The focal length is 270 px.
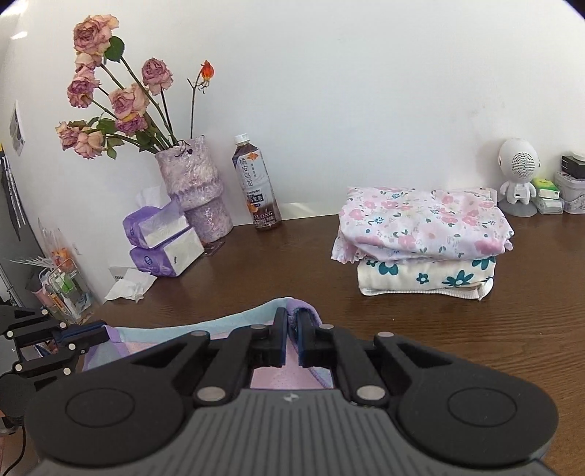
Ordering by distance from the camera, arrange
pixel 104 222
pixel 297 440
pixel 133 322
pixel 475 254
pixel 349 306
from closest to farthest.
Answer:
pixel 297 440, pixel 475 254, pixel 349 306, pixel 133 322, pixel 104 222

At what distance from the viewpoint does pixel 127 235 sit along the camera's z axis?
1.710 ft

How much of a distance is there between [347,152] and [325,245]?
197 mm

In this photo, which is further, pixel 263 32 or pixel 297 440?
pixel 263 32

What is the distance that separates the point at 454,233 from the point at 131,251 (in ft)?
1.955

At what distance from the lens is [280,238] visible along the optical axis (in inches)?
21.34

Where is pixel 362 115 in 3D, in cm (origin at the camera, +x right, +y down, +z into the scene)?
(13.2, -24.8, 46.1)

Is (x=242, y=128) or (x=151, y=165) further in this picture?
(x=151, y=165)

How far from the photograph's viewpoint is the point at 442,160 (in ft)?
1.463

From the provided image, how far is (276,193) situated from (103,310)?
0.472 metres

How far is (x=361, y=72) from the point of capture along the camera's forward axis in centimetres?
41.7

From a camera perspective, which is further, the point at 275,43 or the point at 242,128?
the point at 242,128

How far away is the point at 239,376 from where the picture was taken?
0.214ft

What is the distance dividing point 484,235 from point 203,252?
0.530 meters

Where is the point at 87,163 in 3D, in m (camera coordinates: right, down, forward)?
(-0.841, -0.343, 0.851)

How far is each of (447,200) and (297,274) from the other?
0.237 metres

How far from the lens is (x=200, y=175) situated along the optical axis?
21.93 inches

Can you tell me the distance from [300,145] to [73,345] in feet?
1.688

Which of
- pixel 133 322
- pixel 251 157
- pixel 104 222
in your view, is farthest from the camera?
pixel 104 222

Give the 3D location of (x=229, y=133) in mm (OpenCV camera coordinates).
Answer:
(-145, -261, 575)

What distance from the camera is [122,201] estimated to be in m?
0.865

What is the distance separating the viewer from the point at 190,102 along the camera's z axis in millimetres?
561

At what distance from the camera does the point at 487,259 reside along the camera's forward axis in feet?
0.782
